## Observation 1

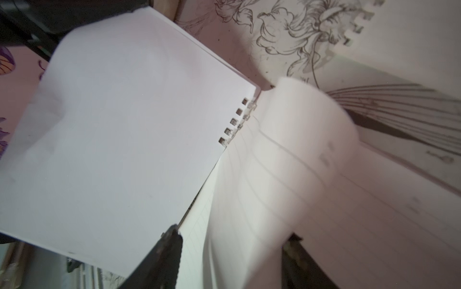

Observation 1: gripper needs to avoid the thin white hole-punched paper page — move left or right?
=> Right
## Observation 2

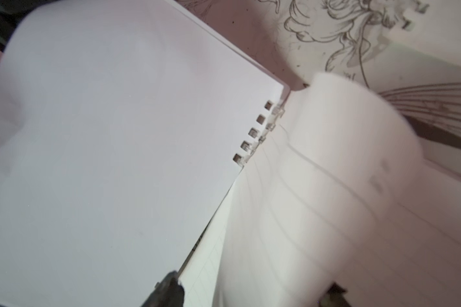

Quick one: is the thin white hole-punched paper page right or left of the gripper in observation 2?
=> Left
